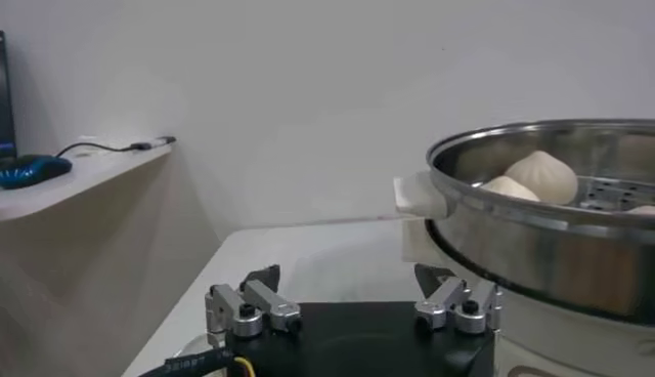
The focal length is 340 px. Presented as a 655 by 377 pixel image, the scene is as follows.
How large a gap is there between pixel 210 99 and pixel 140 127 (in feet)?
0.548

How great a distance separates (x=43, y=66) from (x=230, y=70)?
0.388 meters

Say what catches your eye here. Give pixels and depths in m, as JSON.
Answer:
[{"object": "steamer", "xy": [542, 241], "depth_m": 0.219}]

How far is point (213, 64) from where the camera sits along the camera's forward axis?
0.636 meters

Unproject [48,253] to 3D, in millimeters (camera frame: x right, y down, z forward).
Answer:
(-695, 152, 819)

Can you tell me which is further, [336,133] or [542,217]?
[336,133]

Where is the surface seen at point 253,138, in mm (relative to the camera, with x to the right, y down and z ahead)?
(-157, -107, 680)

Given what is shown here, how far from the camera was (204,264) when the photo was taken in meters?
0.795

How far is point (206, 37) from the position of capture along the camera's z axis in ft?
2.033

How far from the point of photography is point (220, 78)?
0.644 m

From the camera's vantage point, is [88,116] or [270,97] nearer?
[270,97]

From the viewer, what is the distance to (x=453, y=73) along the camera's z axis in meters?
0.602

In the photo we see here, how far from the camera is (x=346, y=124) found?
0.654 metres

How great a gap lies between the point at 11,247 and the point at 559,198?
114.1 centimetres

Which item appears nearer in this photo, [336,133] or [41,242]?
[336,133]

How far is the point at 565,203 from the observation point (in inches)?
14.31

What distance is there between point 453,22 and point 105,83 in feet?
2.209

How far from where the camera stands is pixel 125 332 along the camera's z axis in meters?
0.892
